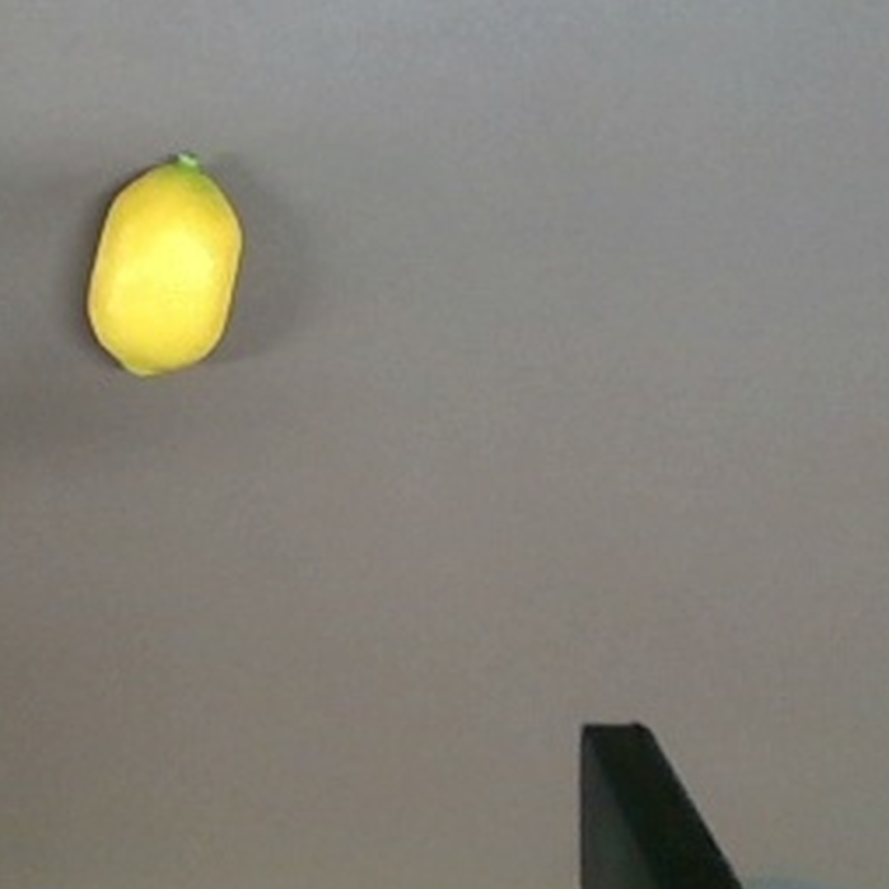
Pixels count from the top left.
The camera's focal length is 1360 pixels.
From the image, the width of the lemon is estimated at 5.7 centimetres.
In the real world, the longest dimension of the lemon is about 9.2 centimetres.
